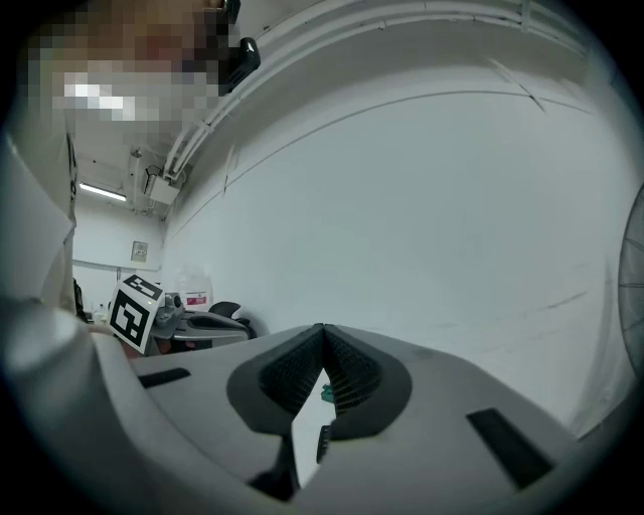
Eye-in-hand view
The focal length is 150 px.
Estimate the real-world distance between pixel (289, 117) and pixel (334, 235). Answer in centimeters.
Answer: I'd say 82.3 centimeters.
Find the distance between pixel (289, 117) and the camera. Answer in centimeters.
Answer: 73.1 centimeters, roughly.
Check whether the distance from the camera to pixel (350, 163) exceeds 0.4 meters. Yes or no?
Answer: yes
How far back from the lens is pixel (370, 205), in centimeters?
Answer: Pixel (370, 205) sits about 53.6 centimeters away.
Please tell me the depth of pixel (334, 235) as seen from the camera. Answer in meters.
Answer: About 0.585 meters.
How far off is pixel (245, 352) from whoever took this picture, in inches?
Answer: Pixel (245, 352) sits about 2.7 inches away.
